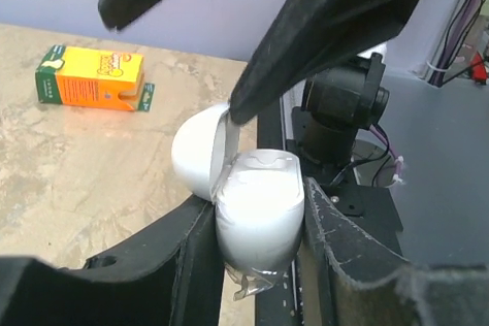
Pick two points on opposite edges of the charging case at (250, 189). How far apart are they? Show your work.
Real size ≈ 4.7 cm
Edges: (206, 110), (290, 261)
Size in the image = √((290 − 206)² + (261 − 110)²) = 173 px
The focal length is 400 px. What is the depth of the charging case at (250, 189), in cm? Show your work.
Distance = focal length × real size ÷ size in the image = 400 × 4.7 ÷ 173 = 10.9 cm
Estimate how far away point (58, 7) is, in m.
0.678
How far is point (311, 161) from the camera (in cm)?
49.1
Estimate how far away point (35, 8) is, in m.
0.677
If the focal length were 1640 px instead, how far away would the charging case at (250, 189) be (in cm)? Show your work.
Distance = focal length × real size ÷ size in the image = 1640 × 4.7 ÷ 173 = 44.6 cm
